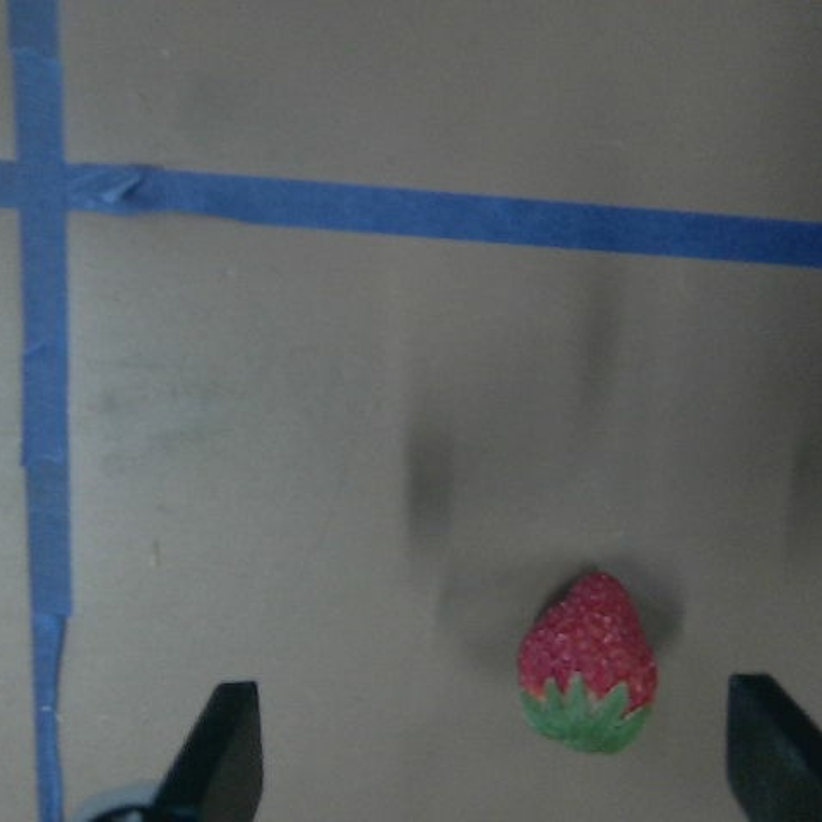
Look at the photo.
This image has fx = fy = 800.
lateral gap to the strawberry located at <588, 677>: right 23 mm
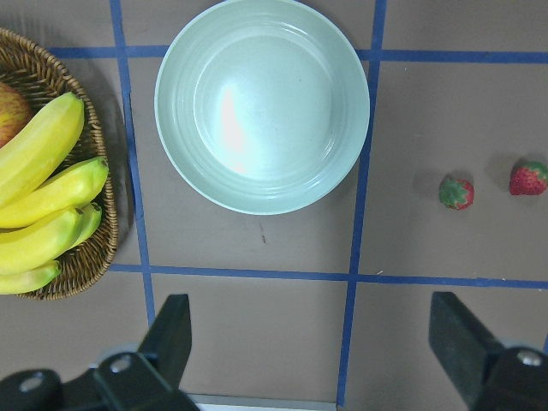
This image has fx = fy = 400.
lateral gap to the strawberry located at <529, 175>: right 218 mm
